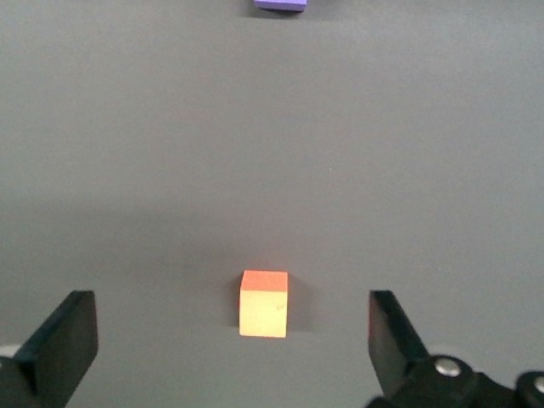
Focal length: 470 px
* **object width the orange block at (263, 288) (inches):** 2.3
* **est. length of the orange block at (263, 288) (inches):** 3.2
